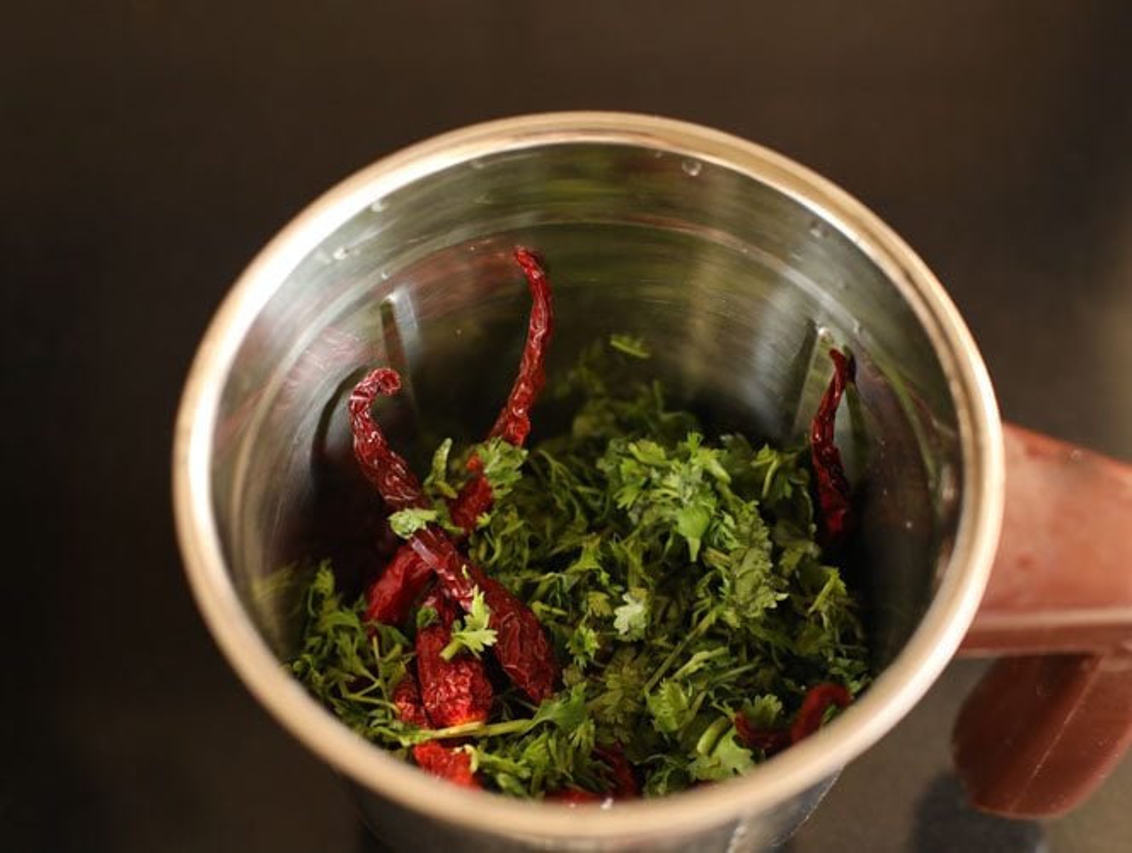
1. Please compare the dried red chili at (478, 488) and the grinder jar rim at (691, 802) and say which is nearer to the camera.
That's the grinder jar rim.
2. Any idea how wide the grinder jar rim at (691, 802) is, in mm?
roughly 107 mm
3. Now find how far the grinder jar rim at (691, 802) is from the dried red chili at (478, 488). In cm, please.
Around 8.2 cm, point to point.
